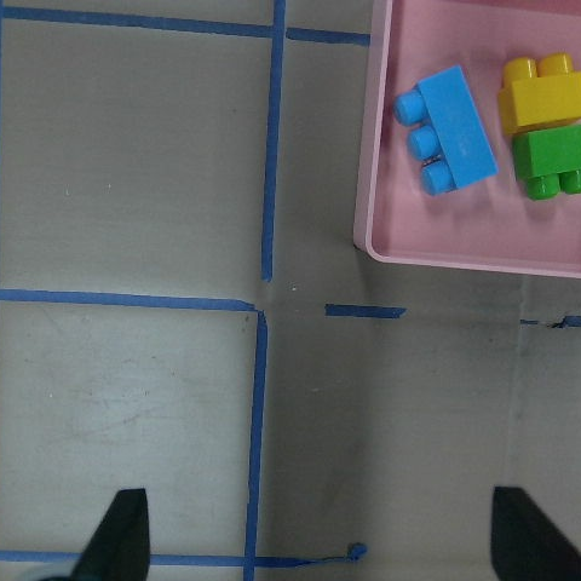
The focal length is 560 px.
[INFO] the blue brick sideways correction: 12.9 cm to the right
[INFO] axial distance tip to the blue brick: 32.9 cm
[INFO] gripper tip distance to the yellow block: 43.3 cm
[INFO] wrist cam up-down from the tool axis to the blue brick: 15.0 cm up
